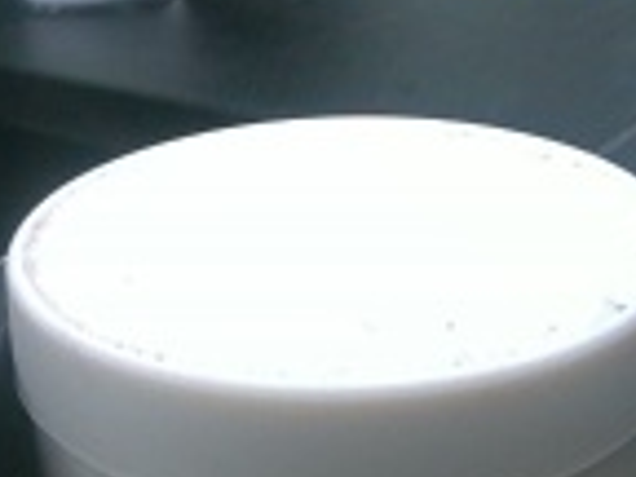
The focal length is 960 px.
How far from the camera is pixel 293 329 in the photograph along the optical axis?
0.065 m

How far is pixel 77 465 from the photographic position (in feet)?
0.230

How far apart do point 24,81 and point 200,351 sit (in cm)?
18.8

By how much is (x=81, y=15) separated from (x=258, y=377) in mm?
264

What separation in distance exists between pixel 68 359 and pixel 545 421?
3.2 centimetres

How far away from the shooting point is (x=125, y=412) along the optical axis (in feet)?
0.209

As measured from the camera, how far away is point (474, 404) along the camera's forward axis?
0.061 meters

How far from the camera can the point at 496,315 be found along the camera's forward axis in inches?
2.61

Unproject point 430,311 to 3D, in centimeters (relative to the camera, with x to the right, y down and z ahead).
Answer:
(0.8, 0.5, 6.7)

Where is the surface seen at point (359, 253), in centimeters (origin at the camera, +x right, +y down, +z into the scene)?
(0.3, 0.1, 7.5)

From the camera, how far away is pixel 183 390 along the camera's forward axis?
0.061m

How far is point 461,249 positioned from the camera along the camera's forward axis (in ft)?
0.249

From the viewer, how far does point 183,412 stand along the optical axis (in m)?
0.061

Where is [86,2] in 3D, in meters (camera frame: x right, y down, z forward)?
(-0.076, -0.077, 0.309)

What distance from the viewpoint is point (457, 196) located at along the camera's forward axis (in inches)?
3.35

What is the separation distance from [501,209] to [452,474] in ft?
0.091
